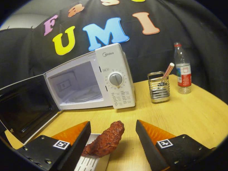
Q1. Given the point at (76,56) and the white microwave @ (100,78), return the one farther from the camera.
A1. point at (76,56)

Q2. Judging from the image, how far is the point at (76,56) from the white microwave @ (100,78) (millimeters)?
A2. 587

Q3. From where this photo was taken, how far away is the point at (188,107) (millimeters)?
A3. 197

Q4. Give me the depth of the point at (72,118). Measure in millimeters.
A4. 311

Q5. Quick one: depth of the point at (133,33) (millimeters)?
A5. 595

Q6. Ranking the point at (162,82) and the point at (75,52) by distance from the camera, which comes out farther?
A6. point at (75,52)

